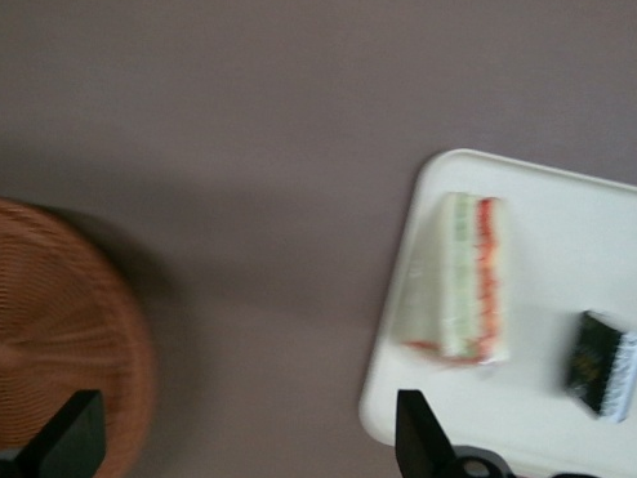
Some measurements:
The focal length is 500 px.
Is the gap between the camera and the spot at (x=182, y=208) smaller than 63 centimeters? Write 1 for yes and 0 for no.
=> 1
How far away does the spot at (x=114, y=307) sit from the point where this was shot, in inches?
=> 15.2 inches
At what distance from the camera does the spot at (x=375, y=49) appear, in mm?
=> 413 millimeters
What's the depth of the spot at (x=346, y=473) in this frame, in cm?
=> 46.8 centimeters
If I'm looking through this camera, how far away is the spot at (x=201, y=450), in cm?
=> 46.9 centimeters
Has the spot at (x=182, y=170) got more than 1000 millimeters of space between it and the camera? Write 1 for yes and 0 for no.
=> 0
